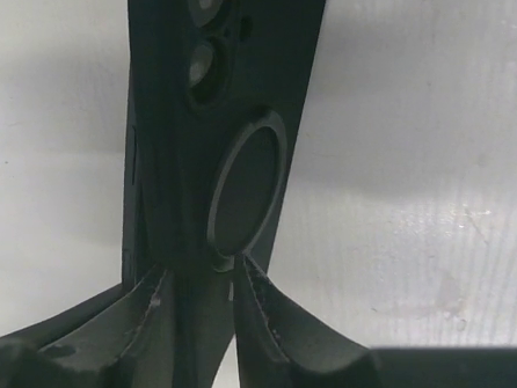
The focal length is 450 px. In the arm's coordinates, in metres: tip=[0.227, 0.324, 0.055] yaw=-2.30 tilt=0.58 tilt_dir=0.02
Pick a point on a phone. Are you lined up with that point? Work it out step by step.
Phone: pixel (227, 0)
Going straight down, the gripper lands at: (205, 262)
Error right in the picture ≈ 0.004 m
Error up in the picture ≈ 0.078 m
Picture right, in the arm's axes = (cos(yaw), sin(yaw)) = (cos(-2.30), sin(-2.30)) = (-0.666, -0.746)
Picture up, in the arm's axes = (-sin(yaw), cos(yaw)) = (0.746, -0.666)
Move = error right × picture right + error up × picture up = 0.004 × (-0.666, -0.746) + 0.078 × (0.746, -0.666) = (0.056, -0.055) m
Target = tip + move = (0.227, 0.324) + (0.056, -0.055) = (0.283, 0.269) m
Distance to move = √(0.056² + (-0.055)²) = 0.078 m
Lined up (within 0.02 m)? 0.078 ≥ 0.02, so no
